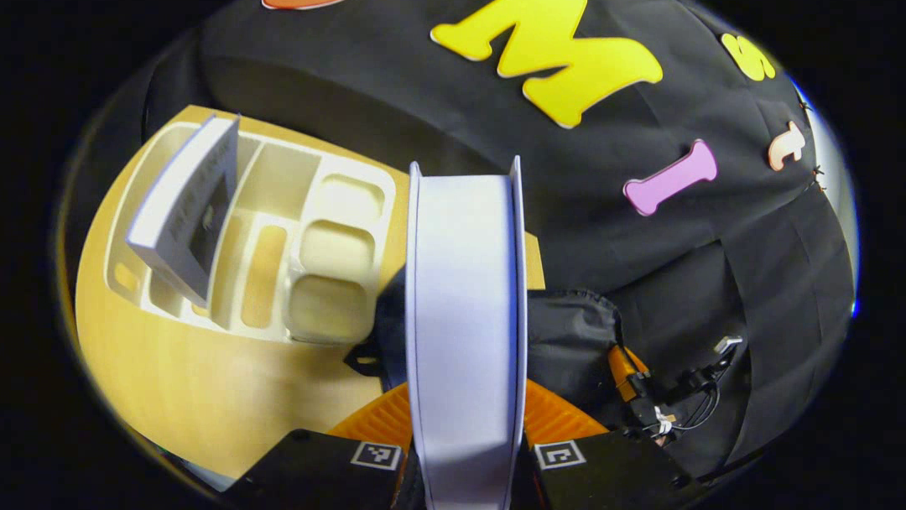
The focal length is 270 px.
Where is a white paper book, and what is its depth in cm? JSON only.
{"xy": [465, 288], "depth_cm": 9.6}
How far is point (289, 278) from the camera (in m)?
0.23
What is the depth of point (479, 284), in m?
0.10
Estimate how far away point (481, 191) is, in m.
0.10
